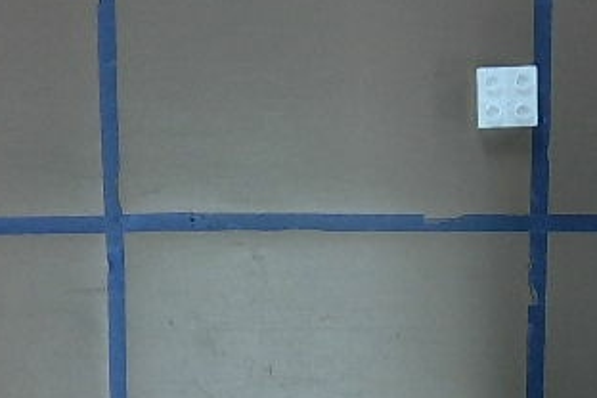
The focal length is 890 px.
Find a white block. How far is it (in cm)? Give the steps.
Location: (504, 88)
Opposite edges: (507, 67), (507, 127)
Size in pixels = 127 - 67 = 60 px
Real size ≈ 3.1 cm
Distance = focal length × real size / size in pixels = 890 × 3.1 / 60 = 46.0 cm
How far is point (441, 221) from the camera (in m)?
0.499
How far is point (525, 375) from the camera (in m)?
0.506
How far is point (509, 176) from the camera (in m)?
0.496
